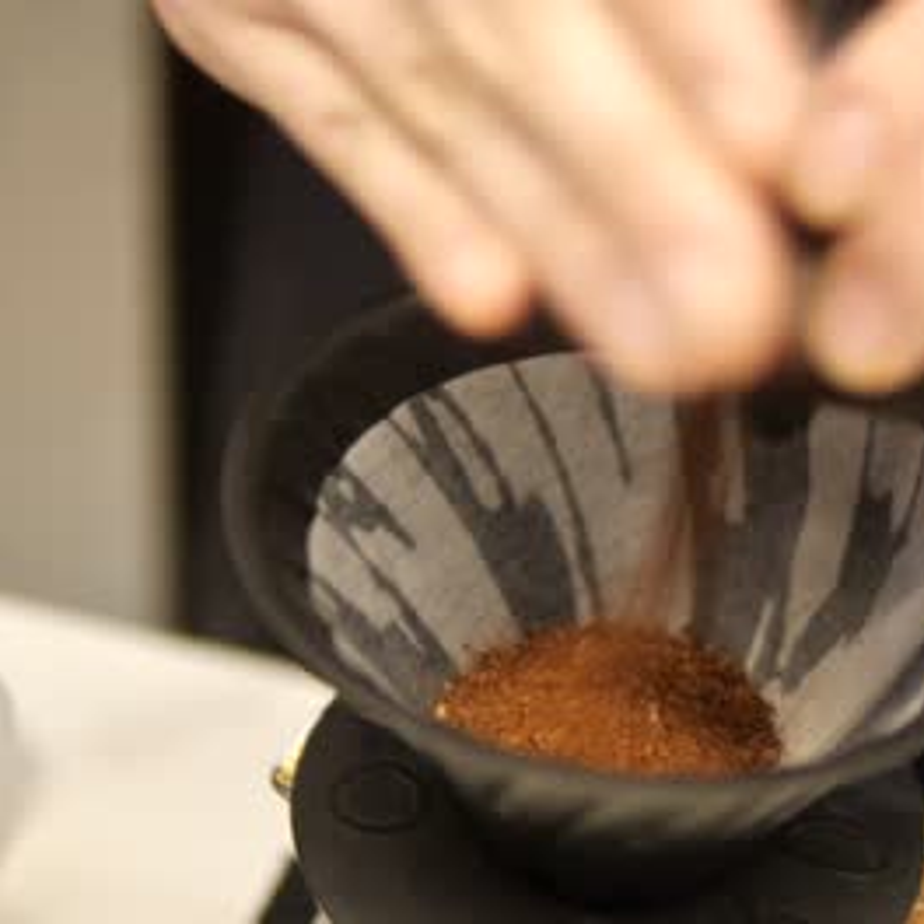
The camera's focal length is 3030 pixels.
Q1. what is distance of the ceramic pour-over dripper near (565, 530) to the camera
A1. 436 mm.

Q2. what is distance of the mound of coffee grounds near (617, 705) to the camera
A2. 422 mm.

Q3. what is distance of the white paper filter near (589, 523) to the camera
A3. 437 mm.

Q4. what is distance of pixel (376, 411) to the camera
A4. 407 mm.

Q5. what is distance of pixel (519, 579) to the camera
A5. 435 mm.

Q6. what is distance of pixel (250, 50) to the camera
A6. 374 mm.

